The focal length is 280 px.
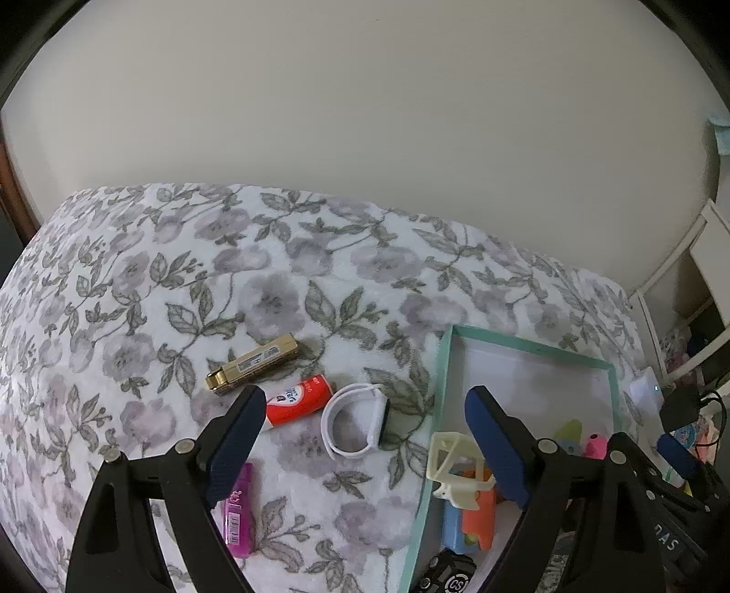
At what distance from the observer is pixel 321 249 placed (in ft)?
0.984

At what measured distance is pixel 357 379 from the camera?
227 millimetres

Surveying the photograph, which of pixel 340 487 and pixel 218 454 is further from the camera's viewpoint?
pixel 340 487

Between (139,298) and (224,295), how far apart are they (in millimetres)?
113

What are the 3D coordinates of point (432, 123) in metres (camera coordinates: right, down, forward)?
(0.082, -0.230, 0.276)

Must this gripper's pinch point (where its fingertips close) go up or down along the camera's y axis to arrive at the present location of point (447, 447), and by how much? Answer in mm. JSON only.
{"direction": "down", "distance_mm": 53}

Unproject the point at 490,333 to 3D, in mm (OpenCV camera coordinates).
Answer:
(113, 17, 233)

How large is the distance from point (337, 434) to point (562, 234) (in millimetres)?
418

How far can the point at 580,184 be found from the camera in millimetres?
275

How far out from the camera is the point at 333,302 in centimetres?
26.2

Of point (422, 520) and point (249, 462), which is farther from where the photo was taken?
point (249, 462)

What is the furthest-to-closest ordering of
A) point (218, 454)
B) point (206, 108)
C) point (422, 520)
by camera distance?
point (206, 108)
point (422, 520)
point (218, 454)

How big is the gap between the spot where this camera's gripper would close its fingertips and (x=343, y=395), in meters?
0.077

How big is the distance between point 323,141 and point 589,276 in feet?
1.507

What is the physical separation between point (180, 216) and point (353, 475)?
37.6 centimetres

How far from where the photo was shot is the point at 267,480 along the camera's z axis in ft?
0.570

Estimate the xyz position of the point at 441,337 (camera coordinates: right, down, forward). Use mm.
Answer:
(73, 23, 257)

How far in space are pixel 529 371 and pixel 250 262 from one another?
12.26 inches

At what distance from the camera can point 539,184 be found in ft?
0.976

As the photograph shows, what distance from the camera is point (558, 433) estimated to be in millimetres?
204

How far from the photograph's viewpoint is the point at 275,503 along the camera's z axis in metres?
0.165

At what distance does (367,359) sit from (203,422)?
0.493 ft

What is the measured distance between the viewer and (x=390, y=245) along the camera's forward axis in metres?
0.314

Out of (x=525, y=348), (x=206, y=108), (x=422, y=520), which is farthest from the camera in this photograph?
(x=206, y=108)

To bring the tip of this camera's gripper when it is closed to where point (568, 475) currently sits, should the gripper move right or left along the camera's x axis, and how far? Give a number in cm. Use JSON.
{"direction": "right", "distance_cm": 5.6}

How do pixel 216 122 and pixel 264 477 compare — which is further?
pixel 216 122

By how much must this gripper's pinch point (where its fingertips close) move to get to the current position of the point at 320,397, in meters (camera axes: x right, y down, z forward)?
(-0.032, 0.027, 0.067)
